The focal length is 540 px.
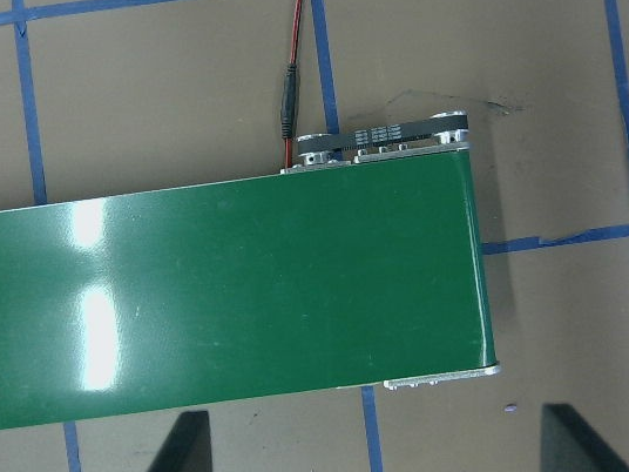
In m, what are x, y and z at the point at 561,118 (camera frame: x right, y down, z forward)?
(0.201, -0.096, 0.431)

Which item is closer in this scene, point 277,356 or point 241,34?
point 277,356

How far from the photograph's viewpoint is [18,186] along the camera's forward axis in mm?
450

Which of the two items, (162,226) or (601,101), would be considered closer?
(162,226)

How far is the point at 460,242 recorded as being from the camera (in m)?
0.372

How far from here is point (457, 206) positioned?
0.371 meters

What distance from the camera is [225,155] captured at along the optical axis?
17.45 inches

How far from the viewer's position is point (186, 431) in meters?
0.133

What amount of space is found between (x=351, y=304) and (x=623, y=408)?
253 millimetres

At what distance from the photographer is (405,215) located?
37.3cm

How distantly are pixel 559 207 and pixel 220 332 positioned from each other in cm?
28.4

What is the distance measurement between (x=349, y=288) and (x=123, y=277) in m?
0.157

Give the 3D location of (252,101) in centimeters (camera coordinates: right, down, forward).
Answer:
(-5.0, -11.0, 44.0)

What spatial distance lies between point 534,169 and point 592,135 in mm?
55

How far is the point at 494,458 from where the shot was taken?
17.46 inches

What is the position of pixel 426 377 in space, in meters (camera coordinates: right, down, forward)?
(0.077, 0.097, 0.375)

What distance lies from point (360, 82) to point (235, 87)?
0.102m

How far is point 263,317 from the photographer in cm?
38.1

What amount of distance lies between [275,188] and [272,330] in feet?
0.324

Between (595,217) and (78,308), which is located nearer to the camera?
(78,308)

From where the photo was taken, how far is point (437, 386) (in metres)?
0.443
